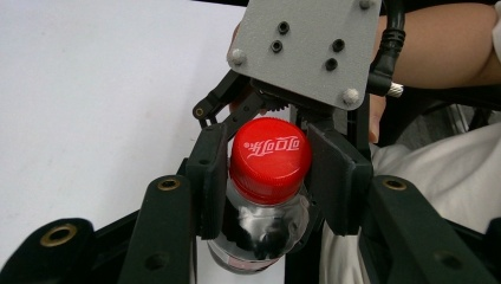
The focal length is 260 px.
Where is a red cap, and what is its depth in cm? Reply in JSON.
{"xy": [269, 162], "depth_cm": 9.6}
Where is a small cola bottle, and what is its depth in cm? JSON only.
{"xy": [266, 218], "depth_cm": 11.4}
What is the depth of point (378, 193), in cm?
7.1
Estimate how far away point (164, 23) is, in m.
0.417
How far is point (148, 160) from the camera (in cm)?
30.1
